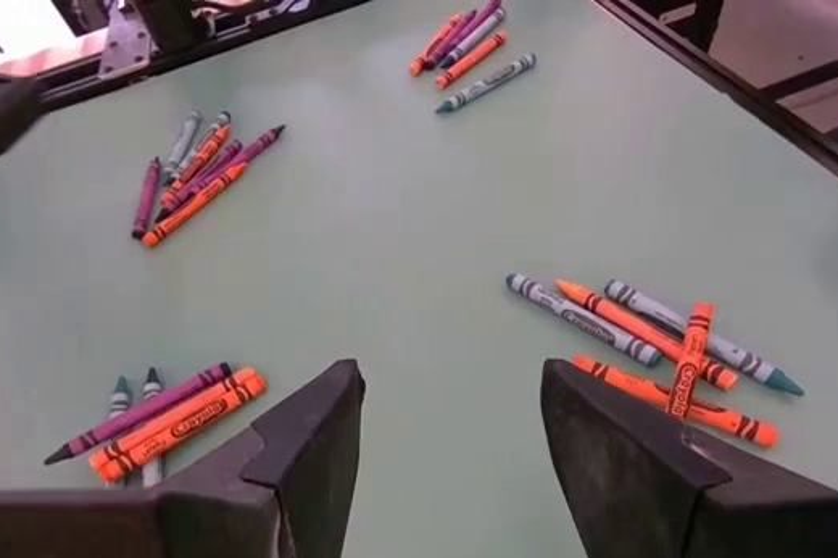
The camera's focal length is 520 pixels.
(1) Which edge of the blue-grey crayon at (x=521, y=284), right or left as the camera sees it, should a person grab to hold it at the end nearest the gripper?
Solution: left
(2) If the gripper slid straight sideways into the blue-grey crayon at (x=521, y=284), which side of the blue-grey crayon at (x=521, y=284), as the camera sees it, would take the hit, left or right?
Solution: left
(3) Suppose the picture is rotated 360 degrees. Which side of the gripper would the teal crayon at (x=506, y=73) then be on, left or right?
Solution: right
